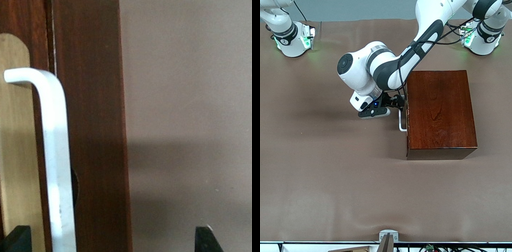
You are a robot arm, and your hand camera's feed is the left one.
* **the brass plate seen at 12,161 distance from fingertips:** 2.9 inches
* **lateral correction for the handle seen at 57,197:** left
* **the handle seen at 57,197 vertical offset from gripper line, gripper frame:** 1.3 inches up
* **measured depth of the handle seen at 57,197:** 5.6 inches
